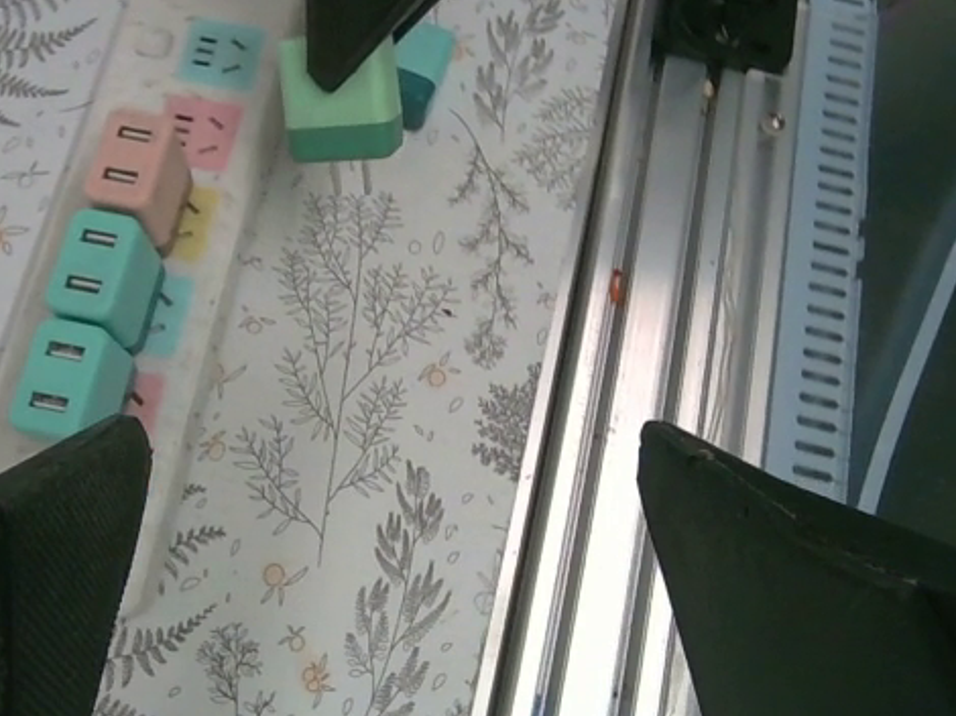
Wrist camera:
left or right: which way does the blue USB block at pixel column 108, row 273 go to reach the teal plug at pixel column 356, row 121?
right
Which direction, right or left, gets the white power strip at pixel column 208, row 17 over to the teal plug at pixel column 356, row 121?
right
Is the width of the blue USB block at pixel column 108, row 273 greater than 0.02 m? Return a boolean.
True
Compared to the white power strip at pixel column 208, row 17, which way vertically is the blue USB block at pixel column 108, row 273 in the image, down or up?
down
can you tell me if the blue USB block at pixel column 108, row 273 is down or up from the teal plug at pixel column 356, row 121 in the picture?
down
